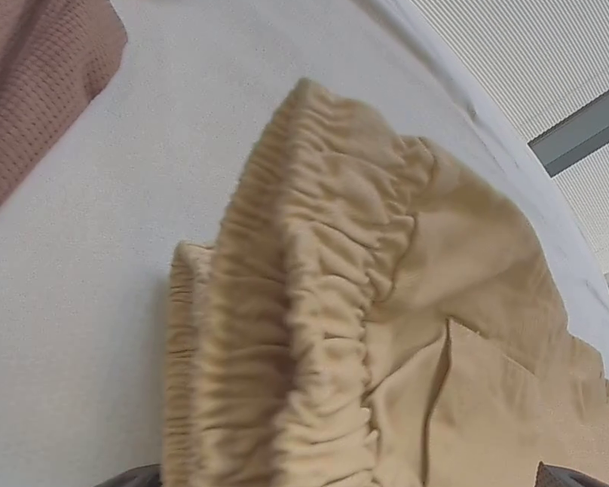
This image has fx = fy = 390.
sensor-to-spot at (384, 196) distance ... 7.5cm
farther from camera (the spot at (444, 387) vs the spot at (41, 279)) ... The spot at (444, 387)
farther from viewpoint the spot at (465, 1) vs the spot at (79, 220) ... The spot at (465, 1)
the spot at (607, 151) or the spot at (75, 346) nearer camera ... The spot at (75, 346)
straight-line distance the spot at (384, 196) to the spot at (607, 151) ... 153.3cm
